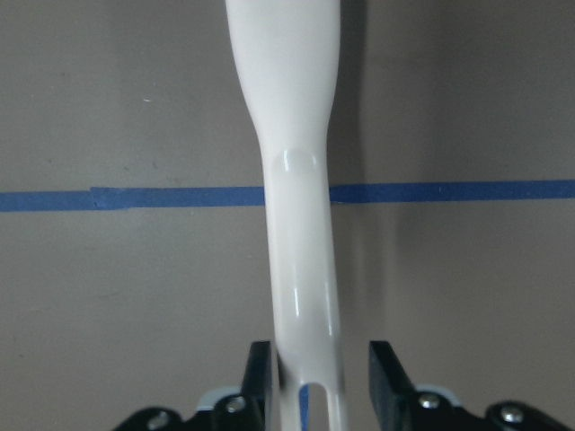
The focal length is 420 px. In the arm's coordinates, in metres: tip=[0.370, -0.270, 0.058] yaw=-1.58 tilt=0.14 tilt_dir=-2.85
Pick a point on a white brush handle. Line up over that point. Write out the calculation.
White brush handle: pixel (284, 39)
Going straight down, the gripper lands at: (321, 368)
Gap right in the picture ≈ -0.011 m
Gap up in the picture ≈ 0.121 m
Picture right, in the arm's axes = (cos(yaw), sin(yaw)) = (cos(-1.58), sin(-1.58)) = (-0.009, -1.000)
Picture up, in the arm's axes = (-sin(yaw), cos(yaw)) = (1.000, -0.009)
Move = gap right * picture right + gap up * picture up = -0.011 * (-0.009, -1.000) + 0.121 * (1.000, -0.009) = (0.121, 0.010) m
Goal = tip + move = (0.370, -0.270) + (0.121, 0.010) = (0.491, -0.260) m
Length of the move = sqrt(0.121^2 + 0.010^2) = 0.121 m
Already lined up (within 0.02 m)? 0.121 >= 0.02, so no
